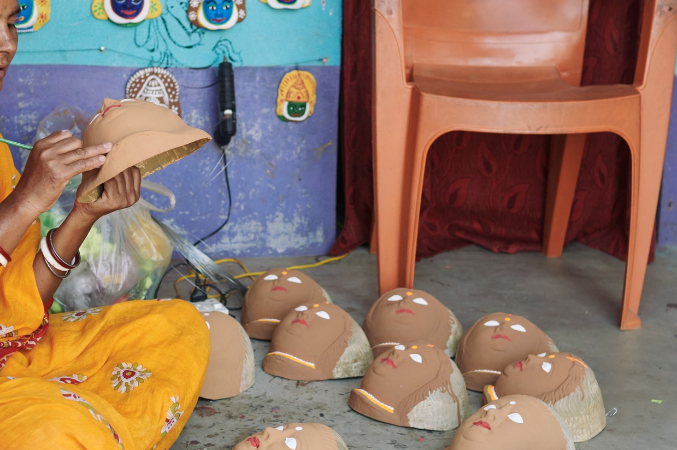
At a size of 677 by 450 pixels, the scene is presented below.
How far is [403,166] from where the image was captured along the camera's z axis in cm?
267

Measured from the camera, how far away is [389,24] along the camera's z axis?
2.56 metres

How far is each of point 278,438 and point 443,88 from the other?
52.3 inches

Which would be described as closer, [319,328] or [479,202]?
[319,328]

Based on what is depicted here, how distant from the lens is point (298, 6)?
3035 mm

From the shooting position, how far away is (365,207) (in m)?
3.29

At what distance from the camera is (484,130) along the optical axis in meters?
2.53

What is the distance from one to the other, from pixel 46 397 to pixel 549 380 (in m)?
1.14

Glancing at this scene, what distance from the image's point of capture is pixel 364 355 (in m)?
2.34

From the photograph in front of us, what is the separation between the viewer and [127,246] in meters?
2.59

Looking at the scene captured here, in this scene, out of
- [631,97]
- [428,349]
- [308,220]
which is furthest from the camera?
[308,220]

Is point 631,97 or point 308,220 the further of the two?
point 308,220

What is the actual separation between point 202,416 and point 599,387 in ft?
3.13

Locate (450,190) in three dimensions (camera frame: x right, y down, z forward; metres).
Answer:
(0.42, -0.13, 3.36)

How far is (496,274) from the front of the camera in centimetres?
315

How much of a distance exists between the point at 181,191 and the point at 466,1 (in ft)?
3.81

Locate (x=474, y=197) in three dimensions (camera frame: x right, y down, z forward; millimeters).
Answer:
(506, -103, 3386)

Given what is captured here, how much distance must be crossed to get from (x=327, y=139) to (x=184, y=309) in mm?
1328

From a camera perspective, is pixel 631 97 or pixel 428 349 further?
pixel 631 97

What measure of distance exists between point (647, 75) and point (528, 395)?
1081 mm

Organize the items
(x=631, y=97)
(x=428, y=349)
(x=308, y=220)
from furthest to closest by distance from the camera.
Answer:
(x=308, y=220) → (x=631, y=97) → (x=428, y=349)

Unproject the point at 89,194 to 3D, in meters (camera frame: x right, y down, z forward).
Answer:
(-0.47, -0.06, 1.67)

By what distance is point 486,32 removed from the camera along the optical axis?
2990 mm
